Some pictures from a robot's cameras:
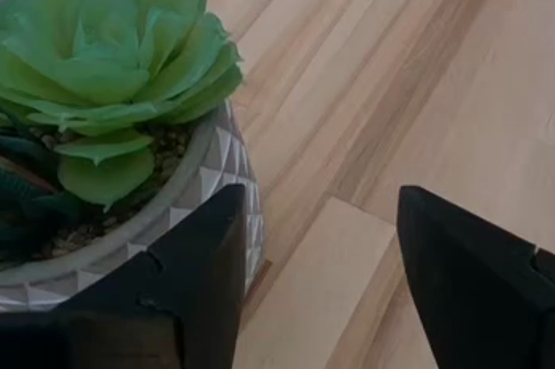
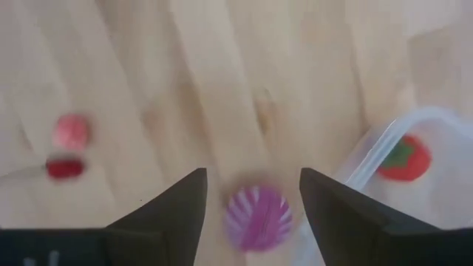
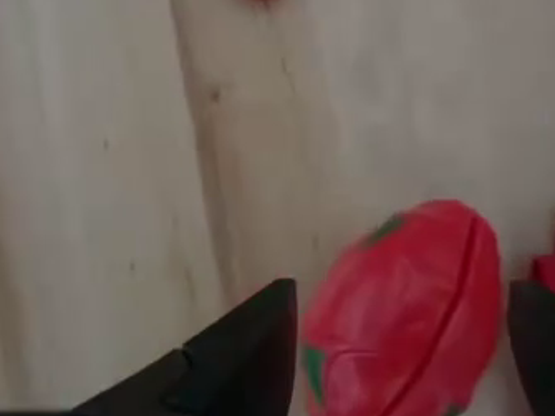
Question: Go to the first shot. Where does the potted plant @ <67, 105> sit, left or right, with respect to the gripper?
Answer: left

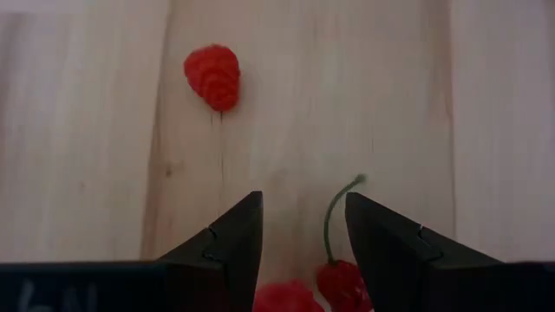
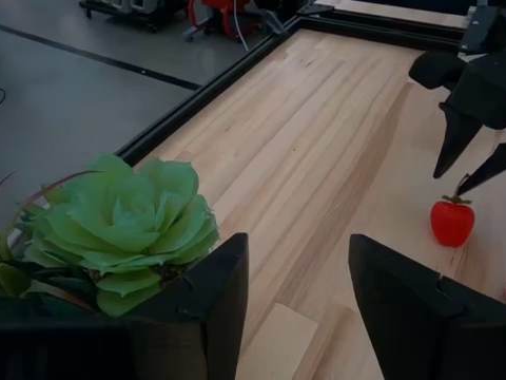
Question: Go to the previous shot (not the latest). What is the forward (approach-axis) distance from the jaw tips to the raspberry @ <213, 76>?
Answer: 2.6 cm

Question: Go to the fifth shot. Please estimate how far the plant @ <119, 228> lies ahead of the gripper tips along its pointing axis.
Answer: 5.8 cm

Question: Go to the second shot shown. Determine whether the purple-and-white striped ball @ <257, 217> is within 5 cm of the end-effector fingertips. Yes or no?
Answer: no

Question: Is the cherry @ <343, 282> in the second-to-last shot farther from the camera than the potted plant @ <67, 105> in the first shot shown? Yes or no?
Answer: no

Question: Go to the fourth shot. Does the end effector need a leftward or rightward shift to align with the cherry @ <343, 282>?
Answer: right

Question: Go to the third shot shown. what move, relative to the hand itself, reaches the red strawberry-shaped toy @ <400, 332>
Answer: left 0.0 cm / down 0.9 cm / forward 0.6 cm

